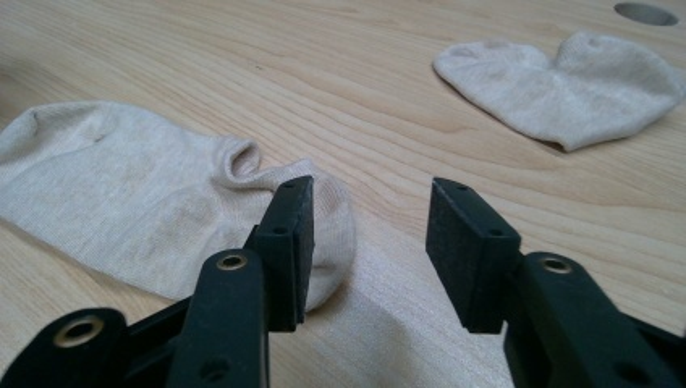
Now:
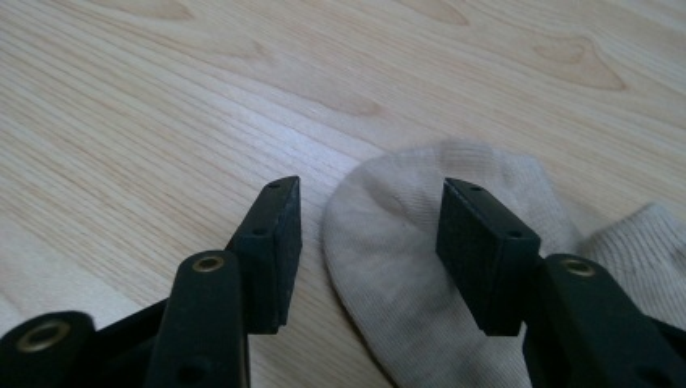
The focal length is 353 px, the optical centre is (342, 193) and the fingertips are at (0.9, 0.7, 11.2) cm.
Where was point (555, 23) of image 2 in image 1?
[535, 19]
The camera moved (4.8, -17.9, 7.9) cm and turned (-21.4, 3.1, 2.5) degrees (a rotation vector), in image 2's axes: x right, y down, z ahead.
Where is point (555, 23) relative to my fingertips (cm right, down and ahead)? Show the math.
Match in image 1: (535, 19)
Lens distortion: small
Corrected for the turn = (535, 19) rotated by (21.4, -3.1, -2.5) degrees = (556, -195)
Shift in y = -195 − 23 = -218 px
Pixels from centre = -195 − 193 = -388 px
Depth = (focal length × move down − pixels from centre × move ahead) ÷ shift = (353 × (-17.9) − (-388) × 7.9) ÷ (-218) = (-6318.7 − (-3065.2)) ÷ (-218) = -3253.5 ÷ (-218) = 14.9 cm
Right of the camera ≈ 9.1 cm
Down from the camera ≈ -7.3 cm
From the fingertips = (right, down, depth) − fingertips = (9.1, -7.3, 14.9) − (0.9, 0.7, 11.2) = (8.2, -8.0, 3.7) cm
Between the fingers? no
